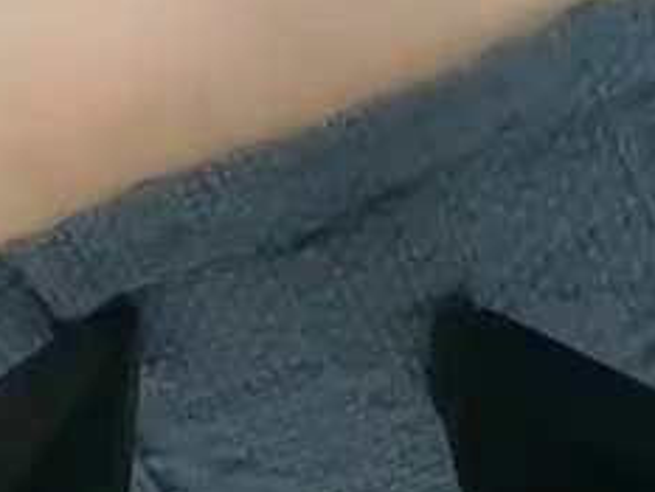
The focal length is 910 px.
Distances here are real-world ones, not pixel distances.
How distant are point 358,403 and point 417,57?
4.3 centimetres

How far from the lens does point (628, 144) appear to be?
4.16 inches

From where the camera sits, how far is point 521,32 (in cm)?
10.3

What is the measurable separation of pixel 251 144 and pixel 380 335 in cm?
2.8

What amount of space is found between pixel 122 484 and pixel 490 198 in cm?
5.2

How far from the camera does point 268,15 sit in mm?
104

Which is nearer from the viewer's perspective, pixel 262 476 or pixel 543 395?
pixel 543 395

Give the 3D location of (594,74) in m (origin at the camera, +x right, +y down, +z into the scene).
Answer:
(0.029, -0.019, 0.103)

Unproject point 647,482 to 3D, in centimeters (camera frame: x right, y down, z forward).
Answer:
(2.3, 1.7, 7.0)

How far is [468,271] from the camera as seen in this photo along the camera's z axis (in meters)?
0.110

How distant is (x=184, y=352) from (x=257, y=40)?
3.9cm

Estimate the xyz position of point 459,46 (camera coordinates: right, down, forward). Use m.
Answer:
(0.015, -0.023, 0.105)

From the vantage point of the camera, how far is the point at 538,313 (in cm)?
11.2

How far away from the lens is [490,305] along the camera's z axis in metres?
0.112

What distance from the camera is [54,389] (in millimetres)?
77

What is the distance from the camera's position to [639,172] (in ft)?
0.350

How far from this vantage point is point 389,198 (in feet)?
0.351

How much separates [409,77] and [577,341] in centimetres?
3.8
